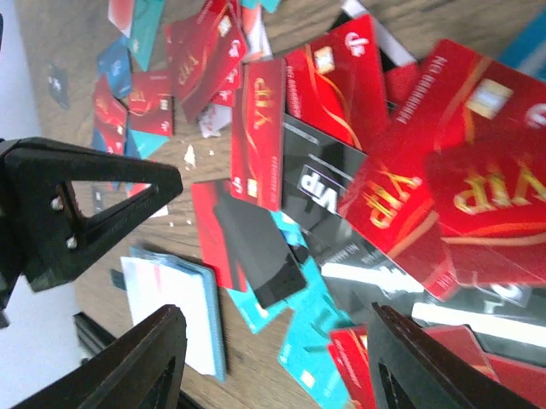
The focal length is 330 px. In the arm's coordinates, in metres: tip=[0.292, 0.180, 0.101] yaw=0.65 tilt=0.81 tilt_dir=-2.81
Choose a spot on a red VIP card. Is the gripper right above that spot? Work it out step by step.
Red VIP card: at (334, 76)
Going straight down, the gripper lands at: (399, 256)
Error right in the picture ≈ -0.038 m
Error up in the picture ≈ 0.080 m
Picture right, in the arm's axes = (cos(yaw), sin(yaw)) = (cos(0.65), sin(0.65)) = (0.796, 0.605)
Picture up, in the arm's axes = (-sin(yaw), cos(yaw)) = (-0.605, 0.796)
Move = error right × picture right + error up × picture up = -0.038 × (0.796, 0.605) + 0.080 × (-0.605, 0.796) = (-0.079, 0.041) m
Goal = tip + move = (0.292, 0.180) + (-0.079, 0.041) = (0.213, 0.221) m
Distance to move = √((-0.079)² + 0.041²) = 0.089 m
Lined up (within 0.02 m)? 0.089 ≥ 0.02, so no
